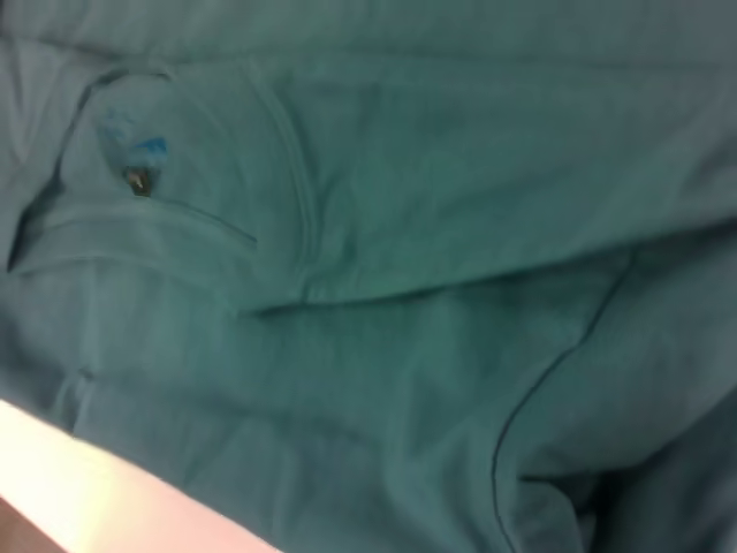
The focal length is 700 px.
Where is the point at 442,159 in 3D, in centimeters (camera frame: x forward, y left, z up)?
(25.0, -2.4, 4.3)

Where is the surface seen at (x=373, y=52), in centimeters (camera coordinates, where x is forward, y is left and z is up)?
(27.4, 0.1, 8.9)

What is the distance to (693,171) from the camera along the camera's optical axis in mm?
215

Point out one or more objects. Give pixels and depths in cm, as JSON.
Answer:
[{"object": "tag", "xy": [139, 180], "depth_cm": 32.7}, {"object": "shirt", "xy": [461, 230], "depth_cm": 24.8}]

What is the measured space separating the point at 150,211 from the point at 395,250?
12.7 centimetres

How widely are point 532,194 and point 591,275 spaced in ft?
0.111

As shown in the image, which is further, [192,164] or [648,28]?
[192,164]

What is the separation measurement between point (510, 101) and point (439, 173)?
0.112 feet

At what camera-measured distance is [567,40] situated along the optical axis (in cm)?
24.1

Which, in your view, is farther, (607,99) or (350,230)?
(350,230)

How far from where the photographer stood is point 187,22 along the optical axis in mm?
328

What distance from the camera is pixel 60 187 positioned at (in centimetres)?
35.4

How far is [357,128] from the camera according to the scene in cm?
27.2

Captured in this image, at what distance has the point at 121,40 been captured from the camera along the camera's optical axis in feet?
1.141

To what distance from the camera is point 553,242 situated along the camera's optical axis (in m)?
0.231

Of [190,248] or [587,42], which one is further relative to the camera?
[190,248]

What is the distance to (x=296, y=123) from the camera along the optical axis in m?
0.281

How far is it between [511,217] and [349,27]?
10.7 centimetres
